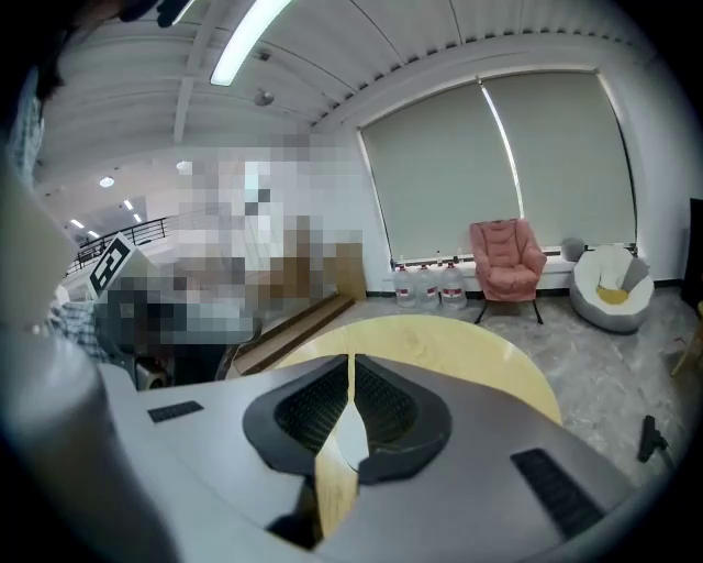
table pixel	[461, 341]
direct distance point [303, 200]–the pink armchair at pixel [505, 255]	3.07 m
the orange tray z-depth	no orange tray in this image
